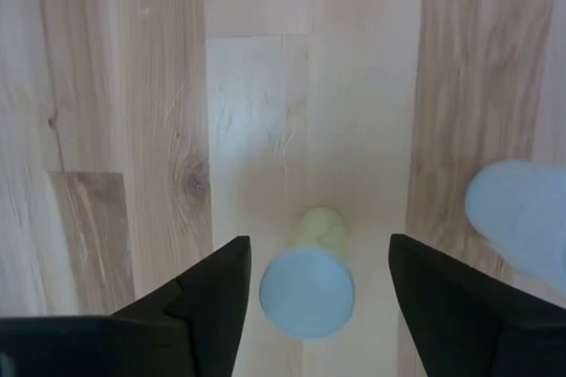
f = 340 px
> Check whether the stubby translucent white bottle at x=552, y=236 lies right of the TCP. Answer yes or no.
yes
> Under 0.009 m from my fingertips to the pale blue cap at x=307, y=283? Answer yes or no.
no
